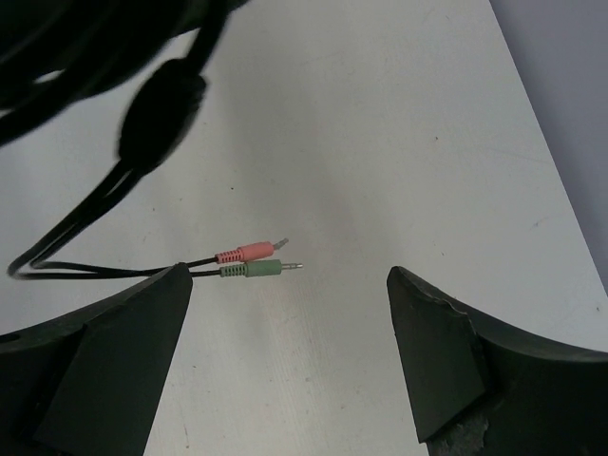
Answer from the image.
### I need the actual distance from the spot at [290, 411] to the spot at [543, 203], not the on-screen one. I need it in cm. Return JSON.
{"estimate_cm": 41.8}

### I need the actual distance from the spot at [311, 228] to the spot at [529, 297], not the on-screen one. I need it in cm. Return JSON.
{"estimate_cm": 28.8}

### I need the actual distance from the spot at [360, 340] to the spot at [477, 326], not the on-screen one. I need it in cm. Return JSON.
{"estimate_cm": 33.6}

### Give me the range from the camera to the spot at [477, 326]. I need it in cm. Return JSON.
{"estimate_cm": 8.6}

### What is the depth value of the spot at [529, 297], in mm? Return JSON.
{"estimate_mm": 459}

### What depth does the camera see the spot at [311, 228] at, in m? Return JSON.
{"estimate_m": 0.424}

